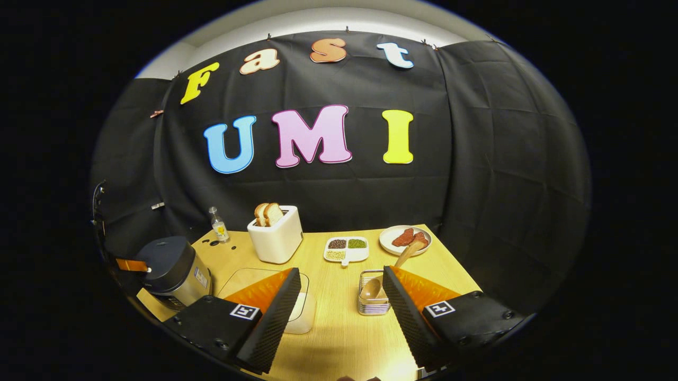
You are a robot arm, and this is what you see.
Which lies at a shorter distance from the camera: the white toaster at 275,238 or the wooden spoon at 410,250? Answer: The wooden spoon
Let me check the distance from the white toaster at 275,238 to the surface at 421,143. [centimeters] Answer: 86.5 centimeters
Give the depth of the small bottle at 218,226 relative to the camera. [centimeters] Answer: 60.2 centimeters
I'd like the distance from the camera to the surface at 250,298. [centimeters] Answer: 7.9 centimeters
I'm trying to tell which is farther from the camera, the surface at 419,189 or the surface at 360,80. Answer: The surface at 419,189
At what distance from the camera does the surface at 305,310 appear (centimeters)? Answer: 31.6 centimeters
